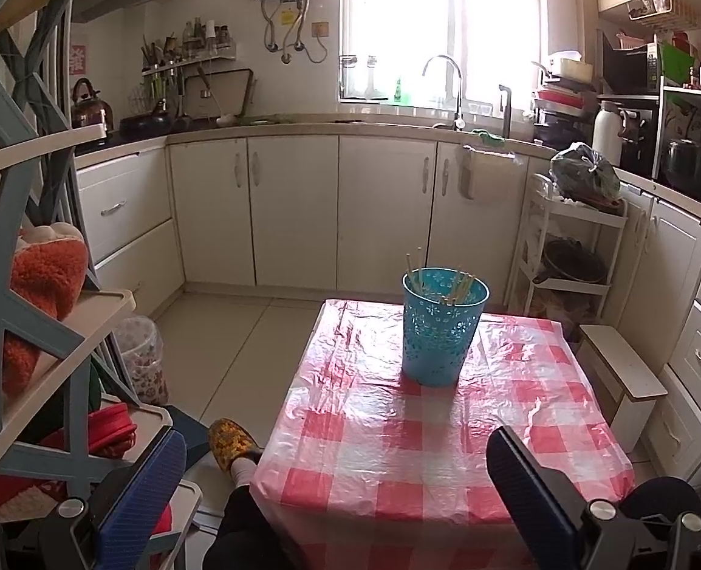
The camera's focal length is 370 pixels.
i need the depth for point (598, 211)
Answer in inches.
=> 43.0 in.
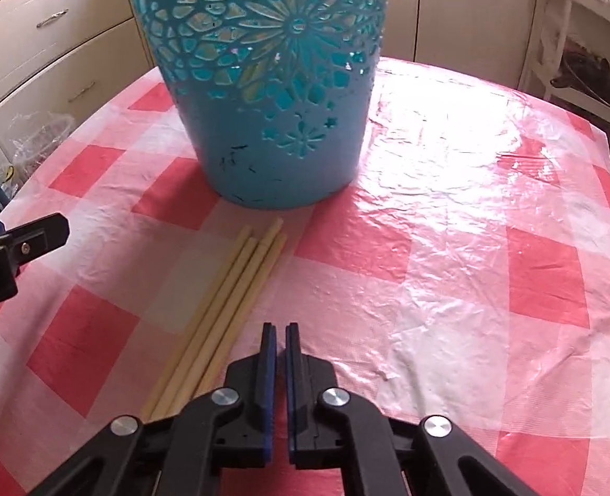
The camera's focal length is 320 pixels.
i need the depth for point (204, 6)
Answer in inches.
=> 3.3 in.
